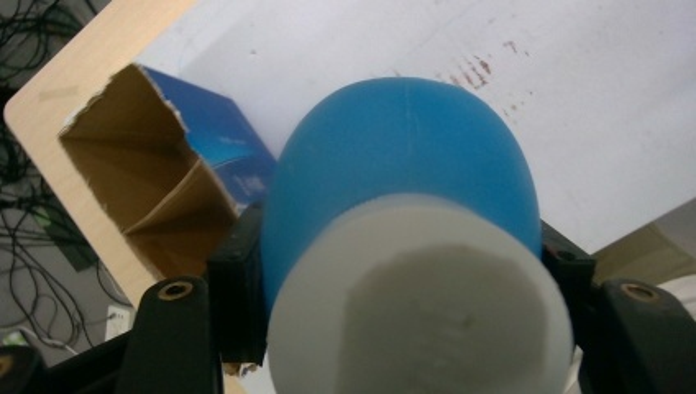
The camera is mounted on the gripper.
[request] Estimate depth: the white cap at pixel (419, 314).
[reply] 5.5 cm.
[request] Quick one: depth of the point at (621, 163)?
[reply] 37.9 cm.
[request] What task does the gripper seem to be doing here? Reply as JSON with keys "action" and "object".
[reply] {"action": "gripping", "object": "blue and white rounded container"}
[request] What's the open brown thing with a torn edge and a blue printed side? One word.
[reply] Box
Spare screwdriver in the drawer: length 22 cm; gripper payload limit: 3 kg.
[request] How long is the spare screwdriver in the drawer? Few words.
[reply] 22 cm long
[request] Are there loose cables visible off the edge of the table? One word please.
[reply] Yes
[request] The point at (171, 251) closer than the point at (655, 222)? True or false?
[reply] True.
